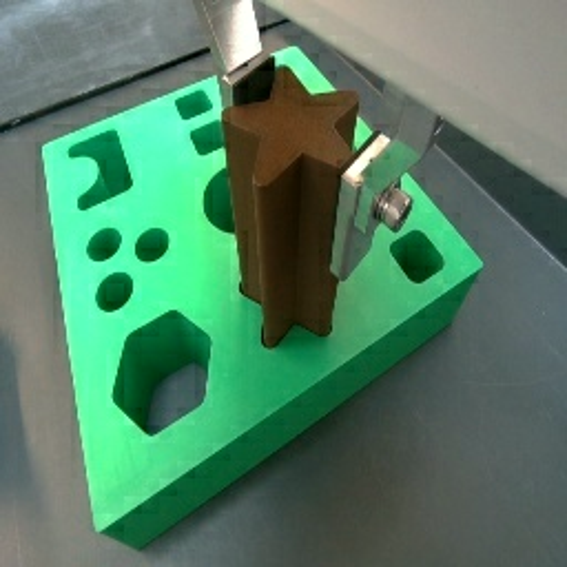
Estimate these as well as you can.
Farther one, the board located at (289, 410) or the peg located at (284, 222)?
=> board
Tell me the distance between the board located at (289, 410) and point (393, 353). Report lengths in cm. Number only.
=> 7.5
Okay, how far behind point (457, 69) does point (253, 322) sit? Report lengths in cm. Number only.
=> 12.3
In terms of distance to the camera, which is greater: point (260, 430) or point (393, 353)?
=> point (393, 353)
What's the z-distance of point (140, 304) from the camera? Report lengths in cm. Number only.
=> 19.6
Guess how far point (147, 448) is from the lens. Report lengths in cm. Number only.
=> 16.0
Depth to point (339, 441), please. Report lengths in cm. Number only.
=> 20.9
